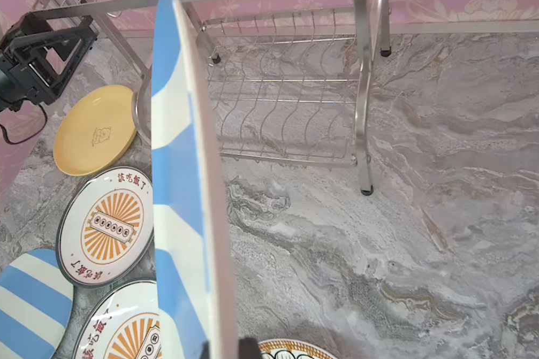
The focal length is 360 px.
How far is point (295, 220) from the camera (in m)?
0.51
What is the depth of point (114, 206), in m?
0.64
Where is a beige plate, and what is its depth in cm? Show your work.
Location: (98, 129)
Edges: (59, 168), (132, 96)
Apparent size = sqrt((132 - 59)**2 + (168 - 96)**2) = 103 px
Physical size ~ 19.6 cm
Depth = focal length * physical size / apparent size = 360 * 19.6 / 103 = 68.5 cm
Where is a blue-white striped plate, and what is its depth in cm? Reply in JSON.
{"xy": [23, 316], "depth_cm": 60.0}
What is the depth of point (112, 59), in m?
0.86
